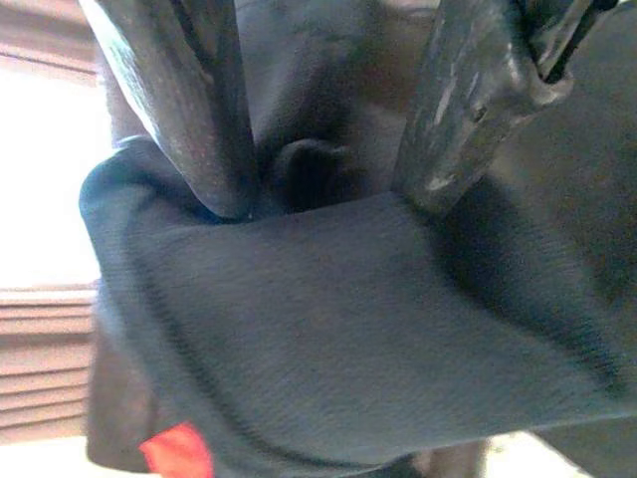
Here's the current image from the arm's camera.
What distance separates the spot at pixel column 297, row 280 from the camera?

It's 8.2 cm away.

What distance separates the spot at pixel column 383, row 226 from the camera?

It's 8.4 cm away.

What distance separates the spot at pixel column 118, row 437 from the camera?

It's 86.4 cm away.

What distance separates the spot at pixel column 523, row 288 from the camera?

It's 8.5 cm away.

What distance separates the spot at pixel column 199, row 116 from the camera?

It's 6.1 cm away.

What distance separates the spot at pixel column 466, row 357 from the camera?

It's 7.9 cm away.

